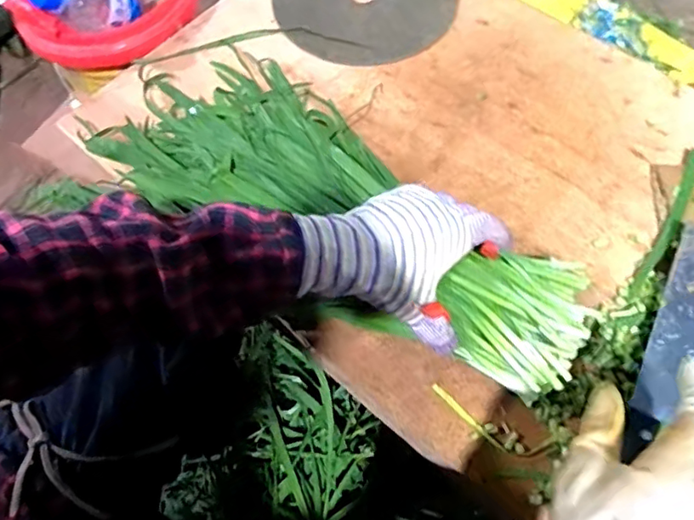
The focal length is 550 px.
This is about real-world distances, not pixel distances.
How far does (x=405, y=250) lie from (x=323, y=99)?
262 millimetres

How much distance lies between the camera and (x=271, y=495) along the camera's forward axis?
571 mm

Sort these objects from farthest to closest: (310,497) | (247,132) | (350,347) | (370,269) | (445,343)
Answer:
(310,497)
(247,132)
(350,347)
(445,343)
(370,269)

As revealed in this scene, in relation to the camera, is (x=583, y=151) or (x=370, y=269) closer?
(x=370, y=269)

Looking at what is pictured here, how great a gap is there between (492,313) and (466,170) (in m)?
0.203

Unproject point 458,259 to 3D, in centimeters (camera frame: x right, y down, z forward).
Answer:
(7.9, 0.0, 38.7)

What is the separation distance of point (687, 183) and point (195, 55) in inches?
20.08

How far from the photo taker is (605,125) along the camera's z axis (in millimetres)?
544

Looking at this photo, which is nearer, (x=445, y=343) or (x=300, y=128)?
(x=445, y=343)

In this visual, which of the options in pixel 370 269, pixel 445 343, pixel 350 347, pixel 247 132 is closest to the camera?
pixel 370 269

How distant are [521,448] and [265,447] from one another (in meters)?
0.323

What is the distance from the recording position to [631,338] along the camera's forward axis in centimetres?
44.8

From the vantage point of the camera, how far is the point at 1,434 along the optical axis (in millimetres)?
426

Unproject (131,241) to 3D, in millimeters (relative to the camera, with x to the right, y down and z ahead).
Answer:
(-123, -10, 314)

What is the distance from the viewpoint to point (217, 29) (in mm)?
613

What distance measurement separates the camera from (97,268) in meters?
0.302

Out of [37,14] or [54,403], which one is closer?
[54,403]

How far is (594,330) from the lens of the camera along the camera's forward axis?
0.453m

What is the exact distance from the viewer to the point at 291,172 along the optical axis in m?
0.473

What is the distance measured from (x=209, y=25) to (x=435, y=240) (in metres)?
0.407

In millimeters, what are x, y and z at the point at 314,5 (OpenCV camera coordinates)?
(-37, -290, 624)

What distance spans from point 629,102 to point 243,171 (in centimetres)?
39.1

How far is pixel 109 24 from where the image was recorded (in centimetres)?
57.6
